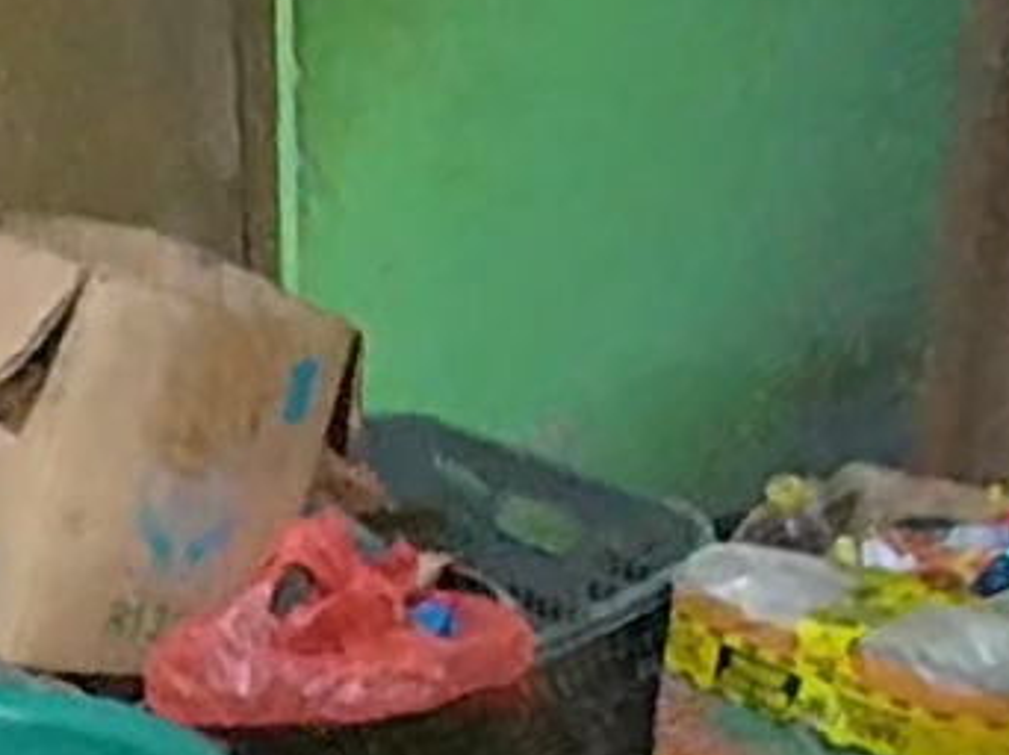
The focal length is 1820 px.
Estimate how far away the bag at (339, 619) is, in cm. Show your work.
Edges: (144, 660), (536, 643)
True span ≈ 24.2 cm
Span in the image = sqrt((536 - 144)^2 + (660 - 643)^2) = 392 px
Distance = focal length * true span / span in the image = 1820 * 24.2 / 392 = 112.4 cm
